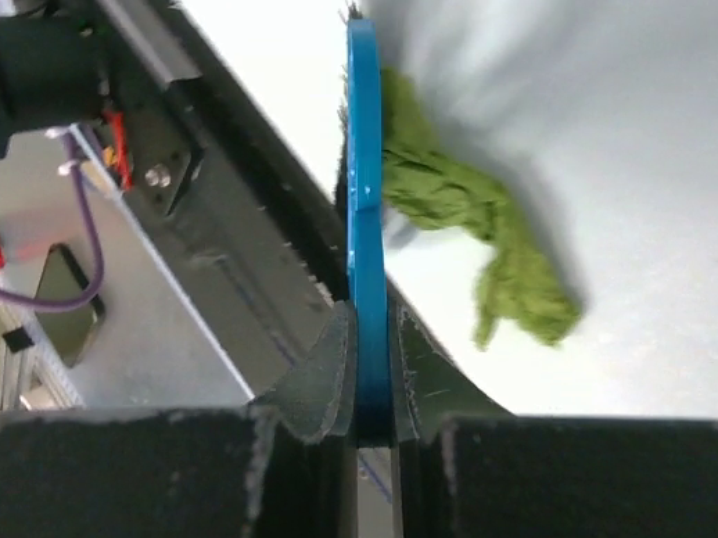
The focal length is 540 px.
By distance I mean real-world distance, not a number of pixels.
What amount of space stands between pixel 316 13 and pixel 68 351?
479mm

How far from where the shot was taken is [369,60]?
168 millimetres

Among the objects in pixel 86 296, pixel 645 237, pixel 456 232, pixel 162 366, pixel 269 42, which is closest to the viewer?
pixel 645 237

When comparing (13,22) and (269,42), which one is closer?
(269,42)

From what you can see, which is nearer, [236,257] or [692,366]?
[692,366]

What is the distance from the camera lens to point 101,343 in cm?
52.1

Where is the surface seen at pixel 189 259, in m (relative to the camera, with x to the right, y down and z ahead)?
(-0.111, -0.007, 0.355)

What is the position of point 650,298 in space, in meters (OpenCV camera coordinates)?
(0.097, 0.010, 0.177)

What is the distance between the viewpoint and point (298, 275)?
0.957 ft

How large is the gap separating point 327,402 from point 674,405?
0.157m

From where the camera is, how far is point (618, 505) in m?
0.030

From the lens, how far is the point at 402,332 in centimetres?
11.5

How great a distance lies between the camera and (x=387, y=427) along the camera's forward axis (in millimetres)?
68

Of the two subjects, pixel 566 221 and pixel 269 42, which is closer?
pixel 566 221

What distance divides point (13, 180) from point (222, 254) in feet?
1.113

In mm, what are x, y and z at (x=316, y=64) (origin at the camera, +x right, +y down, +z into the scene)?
(-19, -91, 234)

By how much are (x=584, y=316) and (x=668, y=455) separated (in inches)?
6.90

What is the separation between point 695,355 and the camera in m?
0.174

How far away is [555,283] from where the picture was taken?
0.635ft

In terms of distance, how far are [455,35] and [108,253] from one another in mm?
352

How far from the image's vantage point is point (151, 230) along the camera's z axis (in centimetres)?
37.4

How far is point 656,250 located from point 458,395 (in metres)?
0.121

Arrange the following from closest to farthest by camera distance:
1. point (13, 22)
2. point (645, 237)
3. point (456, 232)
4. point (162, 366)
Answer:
1. point (645, 237)
2. point (456, 232)
3. point (13, 22)
4. point (162, 366)
